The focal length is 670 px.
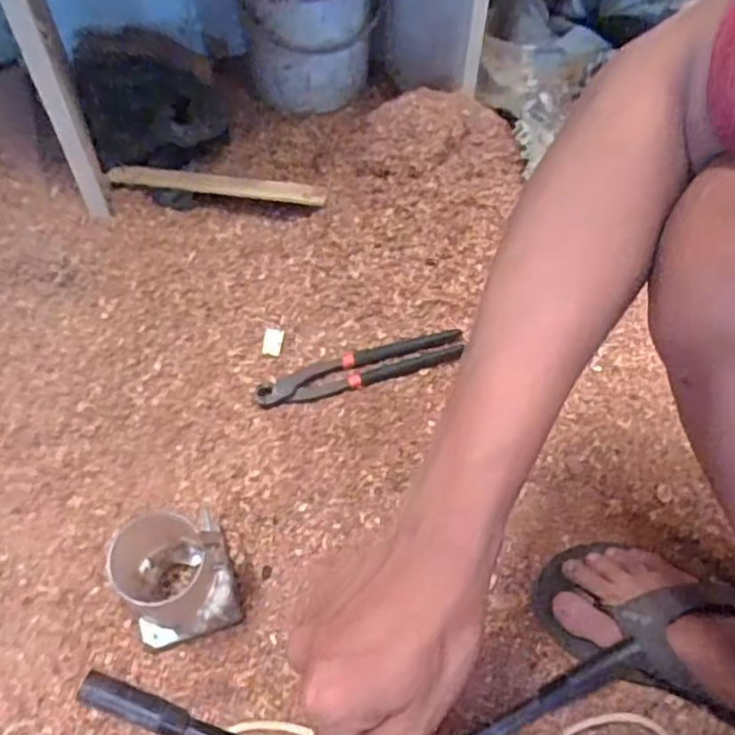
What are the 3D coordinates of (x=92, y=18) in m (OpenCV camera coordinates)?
(-0.403, -0.513, 0.977)

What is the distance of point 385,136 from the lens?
738 millimetres

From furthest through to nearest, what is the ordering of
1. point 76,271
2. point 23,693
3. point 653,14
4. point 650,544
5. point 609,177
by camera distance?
point 653,14, point 76,271, point 650,544, point 23,693, point 609,177

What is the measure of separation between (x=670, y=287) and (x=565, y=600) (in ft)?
1.143

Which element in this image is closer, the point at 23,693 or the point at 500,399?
the point at 500,399

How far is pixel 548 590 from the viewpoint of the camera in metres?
0.574

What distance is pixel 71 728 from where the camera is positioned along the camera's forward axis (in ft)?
1.722

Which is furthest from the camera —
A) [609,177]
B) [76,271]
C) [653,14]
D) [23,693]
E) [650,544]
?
[653,14]

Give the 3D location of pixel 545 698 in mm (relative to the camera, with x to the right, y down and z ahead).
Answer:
(78, 145, 291)

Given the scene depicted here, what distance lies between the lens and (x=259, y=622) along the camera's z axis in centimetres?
57.1

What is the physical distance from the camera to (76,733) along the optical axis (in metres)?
0.522

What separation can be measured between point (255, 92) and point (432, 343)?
0.458 metres

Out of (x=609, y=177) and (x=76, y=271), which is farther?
(x=76, y=271)

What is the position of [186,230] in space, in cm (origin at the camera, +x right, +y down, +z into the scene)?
(-21.3, -16.2, 78.4)

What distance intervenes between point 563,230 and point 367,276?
0.456 m

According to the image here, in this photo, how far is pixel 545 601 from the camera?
570 mm

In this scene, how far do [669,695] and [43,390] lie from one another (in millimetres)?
619

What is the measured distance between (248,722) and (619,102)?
1.657 feet

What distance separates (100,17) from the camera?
97.7 cm

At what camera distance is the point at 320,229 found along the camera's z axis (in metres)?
0.790

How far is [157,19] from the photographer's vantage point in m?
0.980

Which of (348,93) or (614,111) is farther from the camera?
(348,93)

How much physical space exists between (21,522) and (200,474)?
0.533 ft
